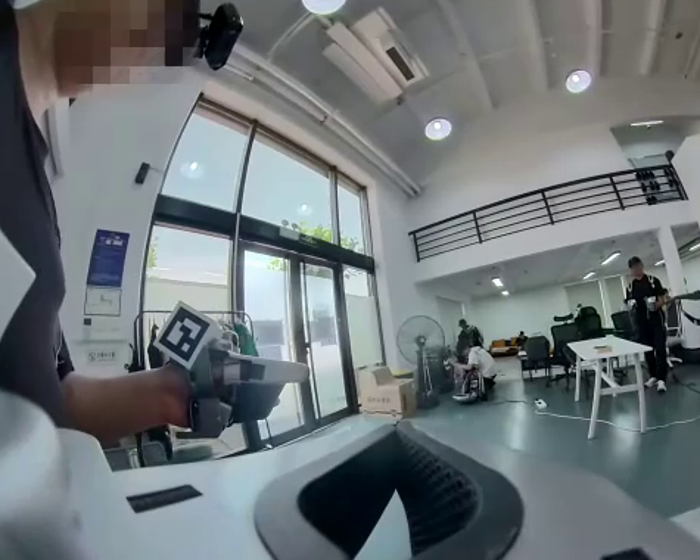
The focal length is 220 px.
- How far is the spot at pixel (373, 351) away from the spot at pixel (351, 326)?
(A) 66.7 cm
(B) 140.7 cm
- A
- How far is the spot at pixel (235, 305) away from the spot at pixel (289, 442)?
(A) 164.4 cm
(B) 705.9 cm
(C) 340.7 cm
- A
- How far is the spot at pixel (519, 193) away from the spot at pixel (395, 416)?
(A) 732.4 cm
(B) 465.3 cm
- B
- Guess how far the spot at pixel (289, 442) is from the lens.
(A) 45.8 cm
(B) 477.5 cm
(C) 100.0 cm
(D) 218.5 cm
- D
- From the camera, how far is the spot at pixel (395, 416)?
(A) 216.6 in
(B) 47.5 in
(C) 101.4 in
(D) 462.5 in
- C
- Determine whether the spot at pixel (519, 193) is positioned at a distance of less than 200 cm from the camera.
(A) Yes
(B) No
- B
